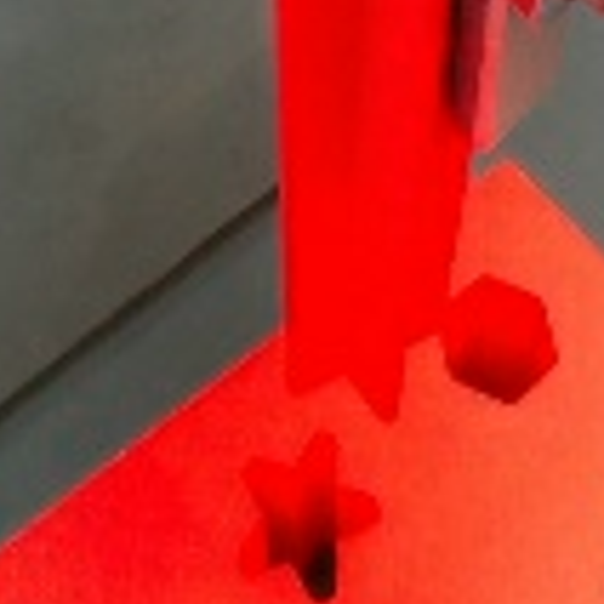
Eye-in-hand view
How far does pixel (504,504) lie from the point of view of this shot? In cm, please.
Roughly 24.0 cm.
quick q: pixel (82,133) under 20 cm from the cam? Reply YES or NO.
NO
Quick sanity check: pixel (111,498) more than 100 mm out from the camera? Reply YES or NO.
YES
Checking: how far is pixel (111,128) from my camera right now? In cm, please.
Around 33.2 cm.
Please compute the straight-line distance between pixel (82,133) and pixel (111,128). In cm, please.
~1.0 cm
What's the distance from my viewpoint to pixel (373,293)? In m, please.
0.155 m or so.
